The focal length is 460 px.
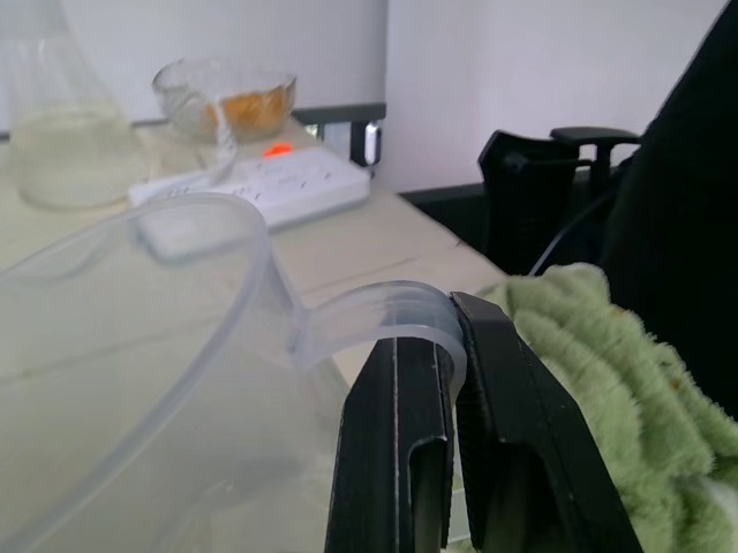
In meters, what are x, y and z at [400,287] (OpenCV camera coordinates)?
(0.007, 0.001, 0.085)

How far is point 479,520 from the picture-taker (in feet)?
0.213

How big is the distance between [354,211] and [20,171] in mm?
266

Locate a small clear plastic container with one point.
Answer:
(174, 300)

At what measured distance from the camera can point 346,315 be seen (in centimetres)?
8.3

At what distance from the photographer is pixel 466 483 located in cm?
6.8

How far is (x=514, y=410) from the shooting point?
0.063m

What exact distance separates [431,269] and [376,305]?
24.0 cm

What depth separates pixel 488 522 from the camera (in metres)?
0.064

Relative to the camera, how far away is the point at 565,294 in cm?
21.4

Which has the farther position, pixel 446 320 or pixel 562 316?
pixel 562 316

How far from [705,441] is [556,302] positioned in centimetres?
7.7

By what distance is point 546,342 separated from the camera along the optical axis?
0.203 meters

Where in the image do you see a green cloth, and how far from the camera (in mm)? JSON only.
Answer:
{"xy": [577, 347], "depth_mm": 190}

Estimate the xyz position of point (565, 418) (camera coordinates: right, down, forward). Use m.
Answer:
(0.028, 0.019, 0.063)

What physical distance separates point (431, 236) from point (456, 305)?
276mm

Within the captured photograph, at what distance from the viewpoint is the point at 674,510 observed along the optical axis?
168mm

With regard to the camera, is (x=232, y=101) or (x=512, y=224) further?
(x=512, y=224)

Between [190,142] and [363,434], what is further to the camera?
[190,142]
